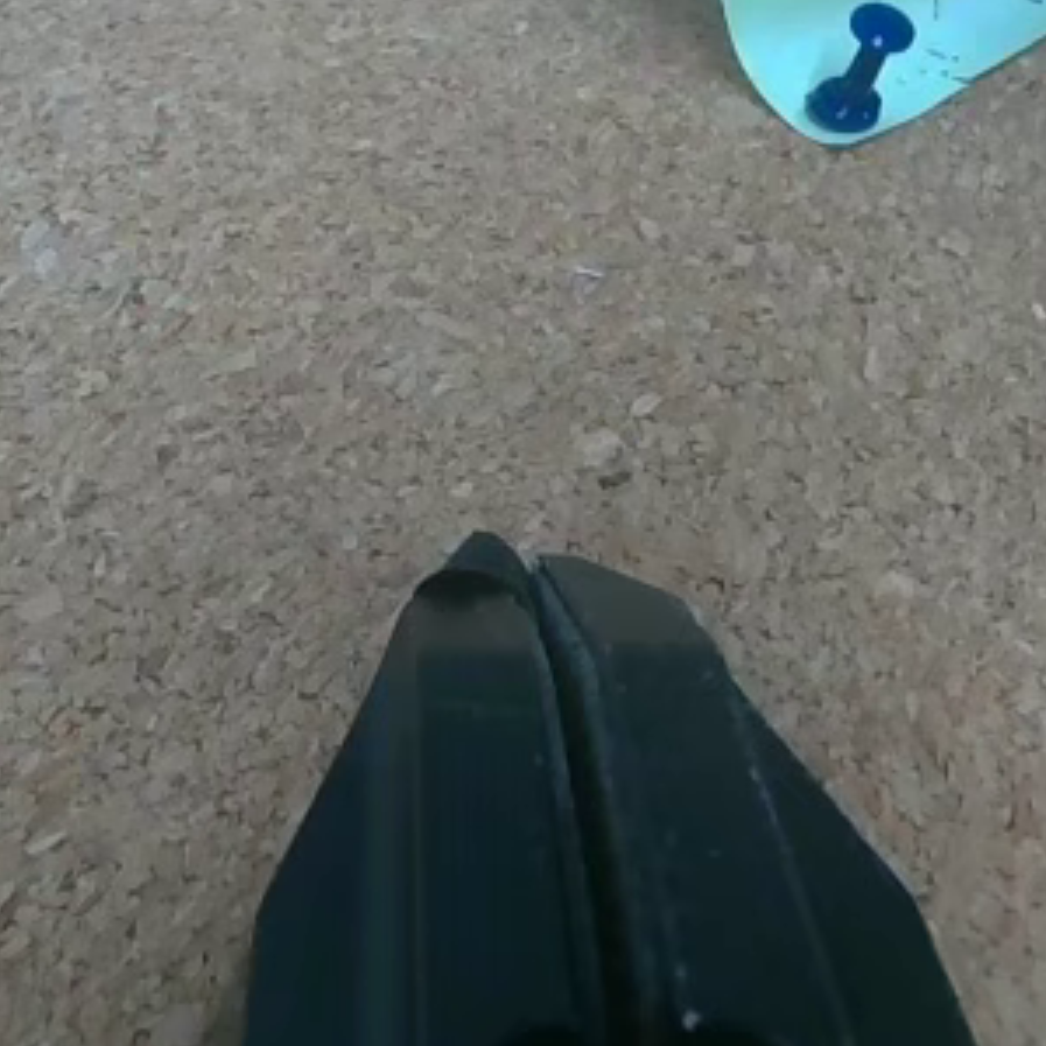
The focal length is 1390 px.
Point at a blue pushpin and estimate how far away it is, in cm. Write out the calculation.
Position in the image: (848, 103)
Endpoints: (830, 131), (891, 9)
Size in the image = √((891 - 830)² + (131 - 9)²) = 136 px
True size ≈ 1.4 cm
Distance = focal length × true size / size in the image = 1390 × 1.4 / 136 = 14.3 cm
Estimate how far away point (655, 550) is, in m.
0.114
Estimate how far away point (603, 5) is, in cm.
16.7
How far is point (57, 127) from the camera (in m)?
0.147
